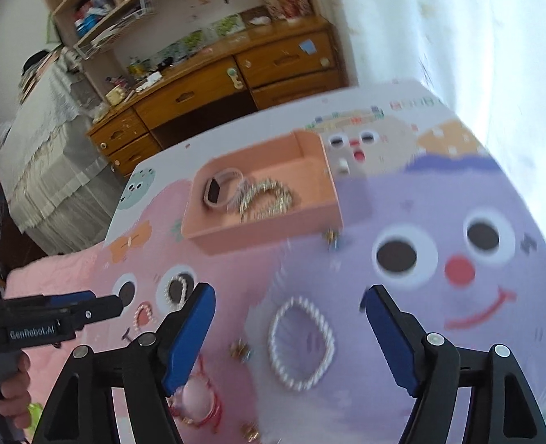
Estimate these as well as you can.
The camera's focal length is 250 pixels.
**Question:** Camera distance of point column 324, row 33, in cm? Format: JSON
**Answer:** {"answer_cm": 65.6}

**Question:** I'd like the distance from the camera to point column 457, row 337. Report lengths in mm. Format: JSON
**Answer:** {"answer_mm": 154}

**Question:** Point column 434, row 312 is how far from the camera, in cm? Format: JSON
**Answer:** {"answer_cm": 17.5}

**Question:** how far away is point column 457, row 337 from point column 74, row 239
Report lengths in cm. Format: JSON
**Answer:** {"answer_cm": 201.3}

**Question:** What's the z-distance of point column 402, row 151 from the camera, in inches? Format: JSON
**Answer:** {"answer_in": 11.5}

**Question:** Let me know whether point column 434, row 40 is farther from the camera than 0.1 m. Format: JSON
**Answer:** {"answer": true}

